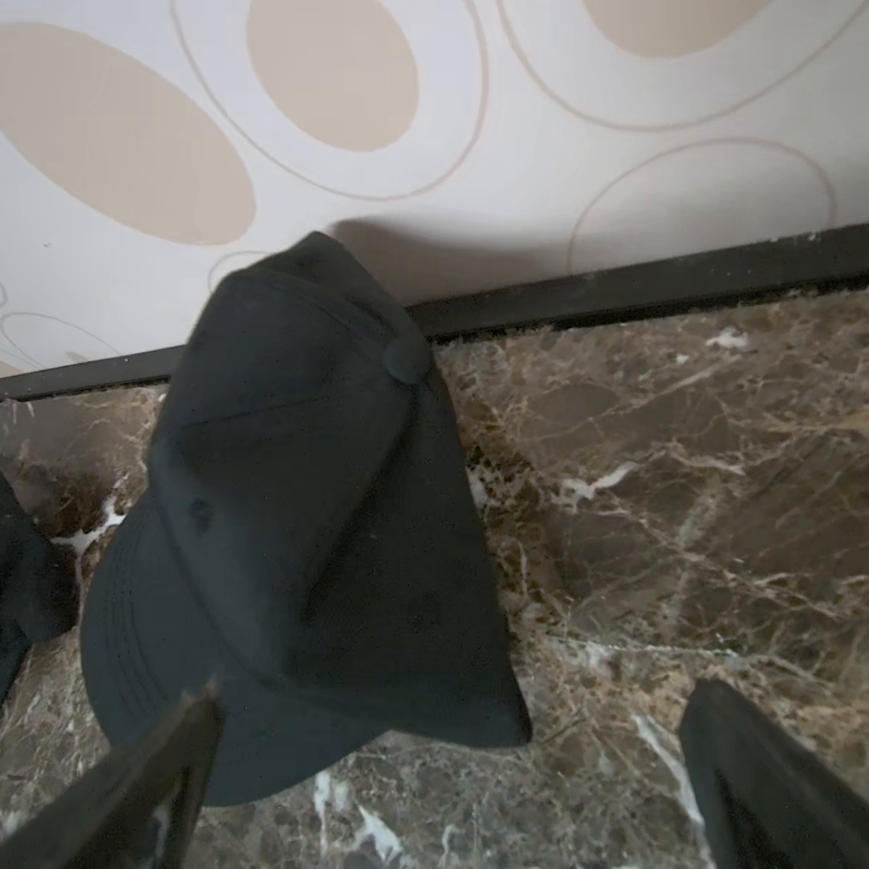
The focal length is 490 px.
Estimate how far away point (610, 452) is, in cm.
18.3
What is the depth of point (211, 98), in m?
0.181
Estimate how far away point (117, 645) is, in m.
0.224
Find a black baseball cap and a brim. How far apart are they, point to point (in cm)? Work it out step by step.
Black baseball cap: pixel (295, 571), depth ~ 12.7 cm
Brim: pixel (156, 649), depth ~ 21.5 cm
Difference in the image plane ~ 10.7 cm
Depth difference = 21.5 - 12.7 = 8.8 cm
Straight-line distance = sqrt(difference in the image plane**2 + depth difference**2) = sqrt(10.7**2 + 8.8**2) = 13.9 cm
